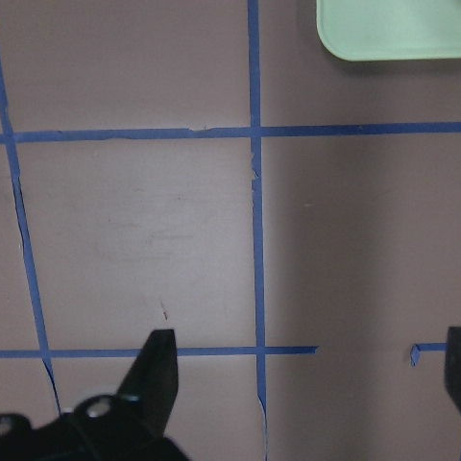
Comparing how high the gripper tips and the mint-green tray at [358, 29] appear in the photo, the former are lower.
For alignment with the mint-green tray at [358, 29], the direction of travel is right.
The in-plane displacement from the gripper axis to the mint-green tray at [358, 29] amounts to 2.2 inches right and 6.5 inches up.
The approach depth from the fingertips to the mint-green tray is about 11.3 inches.
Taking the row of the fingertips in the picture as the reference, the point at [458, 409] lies below it.
